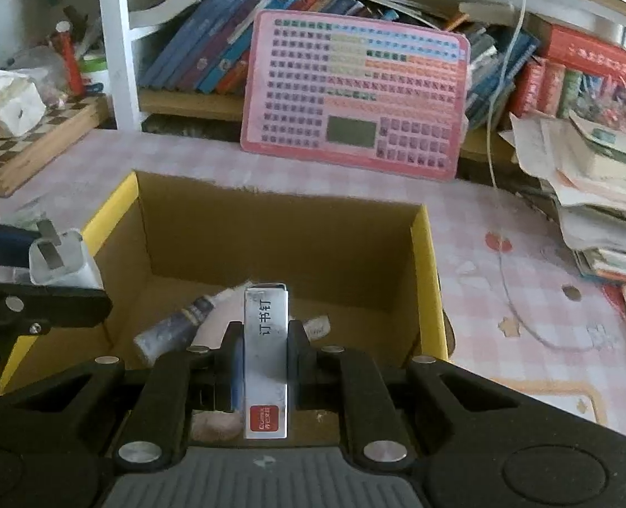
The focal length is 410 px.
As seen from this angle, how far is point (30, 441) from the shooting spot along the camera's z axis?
0.05m

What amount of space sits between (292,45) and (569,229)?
45.2 centimetres

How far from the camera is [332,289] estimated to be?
374 mm

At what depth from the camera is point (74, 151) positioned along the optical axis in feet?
1.90

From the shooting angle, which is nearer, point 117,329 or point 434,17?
point 117,329

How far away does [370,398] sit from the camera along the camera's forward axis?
0.247 feet

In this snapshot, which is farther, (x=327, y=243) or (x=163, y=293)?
(x=163, y=293)

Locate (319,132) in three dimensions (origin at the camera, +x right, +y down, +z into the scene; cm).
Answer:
(1.2, -17.4, 58.2)

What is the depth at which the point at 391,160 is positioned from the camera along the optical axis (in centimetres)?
58.3

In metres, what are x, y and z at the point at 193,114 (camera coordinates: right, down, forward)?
(-0.191, -0.228, 0.631)

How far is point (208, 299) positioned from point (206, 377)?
25.2 centimetres

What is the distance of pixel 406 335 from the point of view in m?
0.29

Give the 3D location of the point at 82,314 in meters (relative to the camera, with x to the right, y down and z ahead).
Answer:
(-0.091, 0.025, 0.147)

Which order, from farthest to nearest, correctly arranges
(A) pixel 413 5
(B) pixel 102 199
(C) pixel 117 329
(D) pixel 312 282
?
(A) pixel 413 5
(B) pixel 102 199
(D) pixel 312 282
(C) pixel 117 329

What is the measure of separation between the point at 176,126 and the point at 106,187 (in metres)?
0.25

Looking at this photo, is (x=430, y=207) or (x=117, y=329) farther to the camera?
(x=430, y=207)

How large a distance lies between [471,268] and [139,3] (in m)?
0.67

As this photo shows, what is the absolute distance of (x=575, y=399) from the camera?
1.044 ft

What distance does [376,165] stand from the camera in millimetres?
587

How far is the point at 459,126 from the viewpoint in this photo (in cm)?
55.9

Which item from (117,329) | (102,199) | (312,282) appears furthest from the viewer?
(102,199)

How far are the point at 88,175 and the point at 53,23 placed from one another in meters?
0.63
